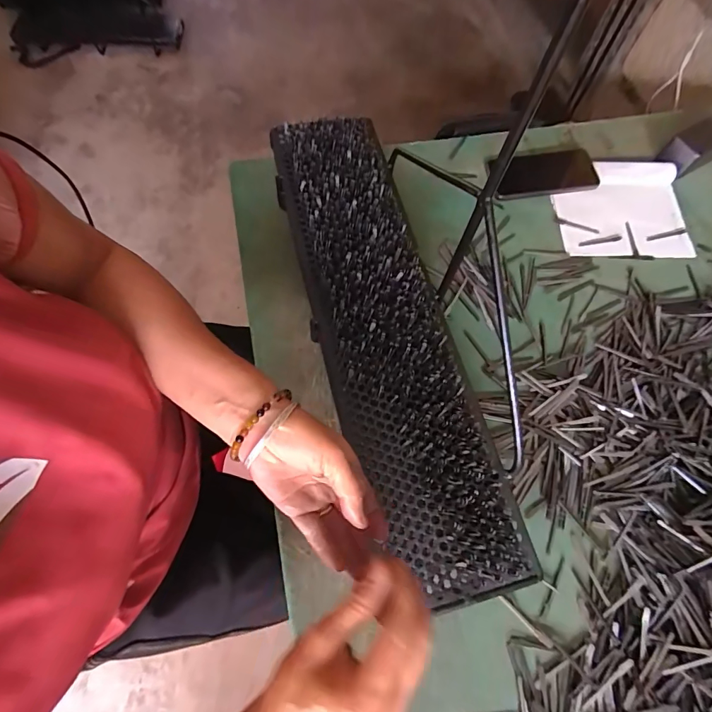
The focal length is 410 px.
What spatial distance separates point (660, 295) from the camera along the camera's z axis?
0.575m

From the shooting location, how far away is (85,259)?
12.48 inches

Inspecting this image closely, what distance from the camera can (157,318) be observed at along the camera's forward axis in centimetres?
33.2

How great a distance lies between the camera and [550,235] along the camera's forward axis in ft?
2.010

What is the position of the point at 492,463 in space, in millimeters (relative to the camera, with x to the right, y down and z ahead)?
(142, 112, 425)

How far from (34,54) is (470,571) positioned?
8.050ft

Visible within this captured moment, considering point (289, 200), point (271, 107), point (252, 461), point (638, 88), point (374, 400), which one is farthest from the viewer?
point (271, 107)

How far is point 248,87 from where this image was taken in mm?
1563

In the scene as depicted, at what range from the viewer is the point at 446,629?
41.1cm

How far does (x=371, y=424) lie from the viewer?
1.362 ft

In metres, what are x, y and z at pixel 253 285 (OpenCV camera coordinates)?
(-0.139, -0.097, 0.554)

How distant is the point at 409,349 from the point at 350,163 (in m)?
0.270

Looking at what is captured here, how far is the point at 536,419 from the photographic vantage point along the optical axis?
48.8 centimetres

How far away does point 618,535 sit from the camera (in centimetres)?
44.6

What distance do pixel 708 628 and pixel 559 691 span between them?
16.1cm

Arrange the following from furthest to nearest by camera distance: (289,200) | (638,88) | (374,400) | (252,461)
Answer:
(638,88)
(289,200)
(374,400)
(252,461)

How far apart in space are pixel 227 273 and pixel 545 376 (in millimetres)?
1048

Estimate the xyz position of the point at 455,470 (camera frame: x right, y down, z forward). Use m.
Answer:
(0.095, 0.109, 0.389)

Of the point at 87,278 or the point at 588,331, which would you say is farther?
the point at 588,331

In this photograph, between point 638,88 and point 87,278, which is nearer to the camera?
point 87,278

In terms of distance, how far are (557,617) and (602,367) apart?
0.969 feet

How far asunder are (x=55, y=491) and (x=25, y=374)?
74mm
